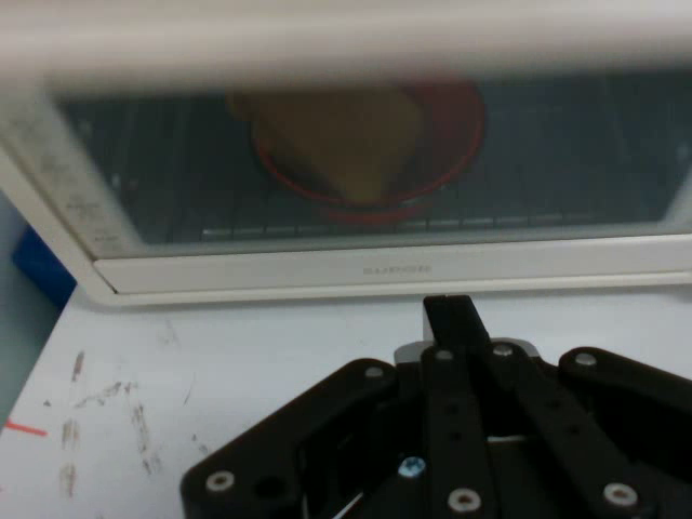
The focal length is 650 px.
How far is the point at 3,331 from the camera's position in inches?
26.66

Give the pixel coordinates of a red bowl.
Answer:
(446, 132)

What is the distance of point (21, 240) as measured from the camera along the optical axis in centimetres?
68.2

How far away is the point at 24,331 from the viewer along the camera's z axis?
70.8 cm

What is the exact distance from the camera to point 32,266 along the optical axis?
2.212 feet

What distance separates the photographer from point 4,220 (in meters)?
0.675

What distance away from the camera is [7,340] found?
683mm

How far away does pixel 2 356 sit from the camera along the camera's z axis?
0.677m
